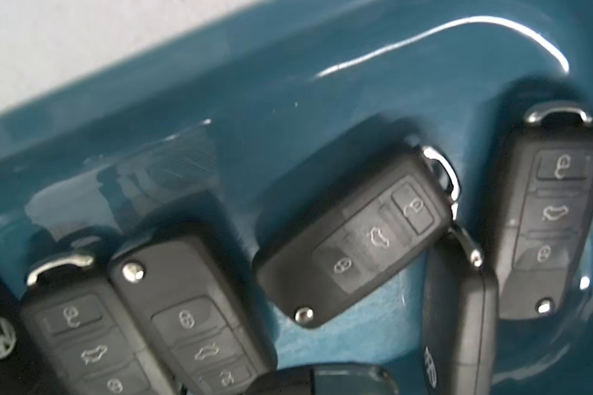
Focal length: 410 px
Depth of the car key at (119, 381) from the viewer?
12.5cm

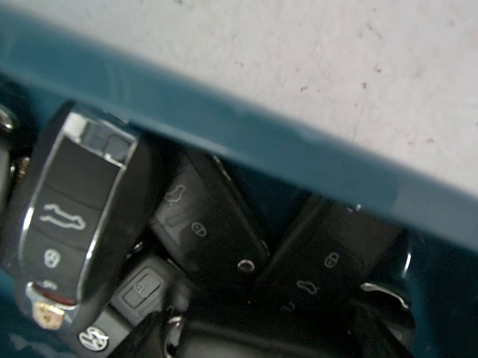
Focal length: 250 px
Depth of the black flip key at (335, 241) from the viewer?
8.1cm

